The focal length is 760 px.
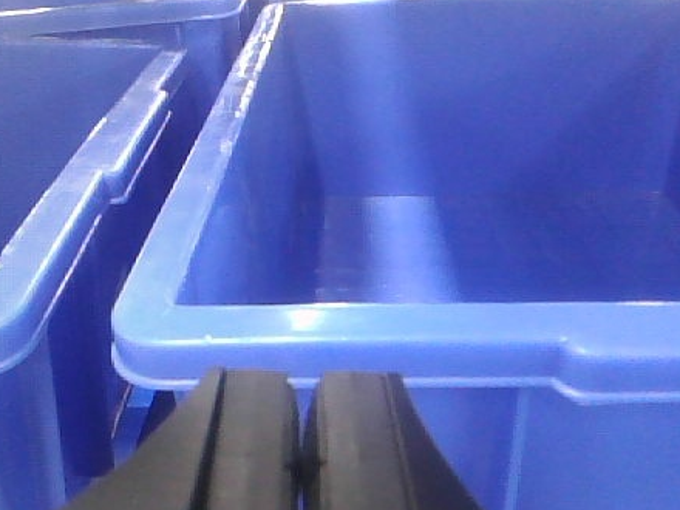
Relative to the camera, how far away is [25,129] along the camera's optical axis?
0.527 meters

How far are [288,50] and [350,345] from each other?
0.424 meters

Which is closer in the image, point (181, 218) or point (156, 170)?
point (181, 218)

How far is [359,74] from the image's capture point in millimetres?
621

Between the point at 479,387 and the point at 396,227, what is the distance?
1.392 ft

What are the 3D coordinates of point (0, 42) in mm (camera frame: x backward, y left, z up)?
(-503, 231, 145)

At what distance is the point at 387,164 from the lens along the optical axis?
0.653 m

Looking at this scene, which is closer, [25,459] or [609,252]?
[25,459]

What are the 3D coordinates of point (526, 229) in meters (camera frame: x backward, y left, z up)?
(-0.615, -0.146, 0.020)

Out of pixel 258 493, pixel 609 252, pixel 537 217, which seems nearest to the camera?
pixel 258 493

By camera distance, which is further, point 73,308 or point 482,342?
point 73,308

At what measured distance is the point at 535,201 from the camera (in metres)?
0.655

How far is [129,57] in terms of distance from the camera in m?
0.509

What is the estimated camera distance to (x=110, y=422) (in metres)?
0.350

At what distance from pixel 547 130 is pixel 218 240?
43.2 cm

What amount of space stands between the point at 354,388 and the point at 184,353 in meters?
0.092

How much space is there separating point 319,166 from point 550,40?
20.8 cm

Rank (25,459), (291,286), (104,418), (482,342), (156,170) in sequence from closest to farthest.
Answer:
(482,342) → (25,459) → (104,418) → (156,170) → (291,286)

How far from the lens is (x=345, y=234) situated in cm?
61.3

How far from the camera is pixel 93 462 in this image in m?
0.321

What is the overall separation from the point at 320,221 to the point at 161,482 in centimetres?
54.8

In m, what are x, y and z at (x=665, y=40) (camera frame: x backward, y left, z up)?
(-0.608, -0.249, 0.165)

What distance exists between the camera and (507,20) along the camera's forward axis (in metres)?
0.605
